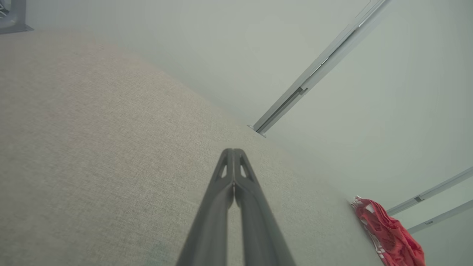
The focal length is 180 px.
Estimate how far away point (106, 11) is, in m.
0.56
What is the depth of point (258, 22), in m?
0.58
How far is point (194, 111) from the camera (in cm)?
34.5
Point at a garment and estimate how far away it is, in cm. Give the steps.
Position in the image: (388, 233)
Edge pixels: (374, 245), (400, 222)
Size in the image = √((400 − 374)² + (245 − 222)²) = 35 px
Actual size ≈ 8.4 cm
Distance from the camera = focal length × actual size / size in the image = 180 × 8.4 / 35 = 43.2 cm
